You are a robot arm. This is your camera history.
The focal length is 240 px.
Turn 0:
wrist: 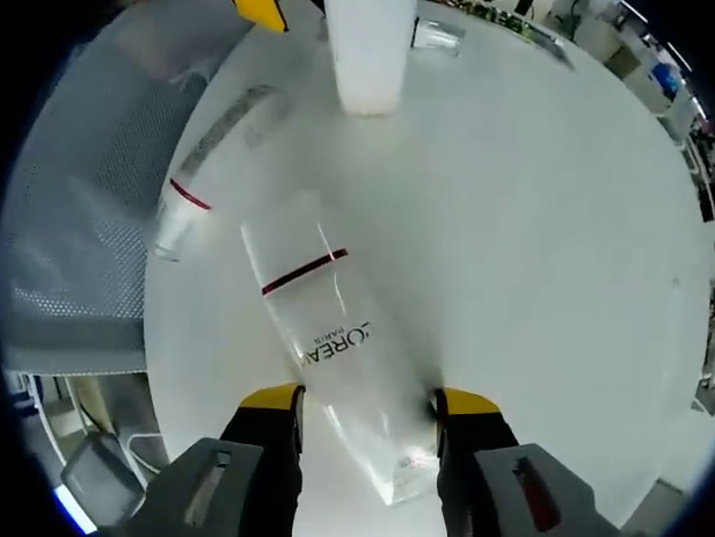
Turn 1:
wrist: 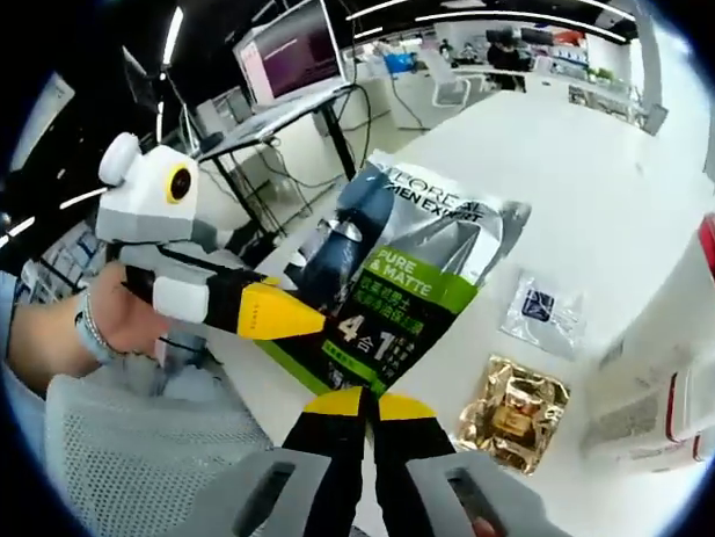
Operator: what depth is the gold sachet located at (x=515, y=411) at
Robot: 0.103 m
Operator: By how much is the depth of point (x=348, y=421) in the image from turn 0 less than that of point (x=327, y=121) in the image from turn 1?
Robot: 0.514 m
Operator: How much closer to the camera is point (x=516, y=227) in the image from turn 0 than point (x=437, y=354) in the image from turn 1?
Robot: 0.027 m
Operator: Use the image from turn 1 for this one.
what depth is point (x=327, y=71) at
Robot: 0.394 m
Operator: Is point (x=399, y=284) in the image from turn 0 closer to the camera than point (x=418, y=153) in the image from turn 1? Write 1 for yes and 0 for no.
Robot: 1
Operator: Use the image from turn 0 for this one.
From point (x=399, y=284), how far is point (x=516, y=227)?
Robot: 0.079 m
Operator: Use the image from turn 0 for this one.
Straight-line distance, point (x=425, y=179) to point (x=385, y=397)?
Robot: 0.113 m
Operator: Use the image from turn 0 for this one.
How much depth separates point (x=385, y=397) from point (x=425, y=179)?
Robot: 0.029 m
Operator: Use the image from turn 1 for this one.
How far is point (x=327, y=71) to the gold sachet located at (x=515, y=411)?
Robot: 0.603 m
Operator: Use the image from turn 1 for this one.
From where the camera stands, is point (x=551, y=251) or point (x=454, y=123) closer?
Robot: point (x=551, y=251)
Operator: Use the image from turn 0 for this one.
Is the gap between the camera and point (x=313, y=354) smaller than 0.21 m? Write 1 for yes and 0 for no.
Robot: 1
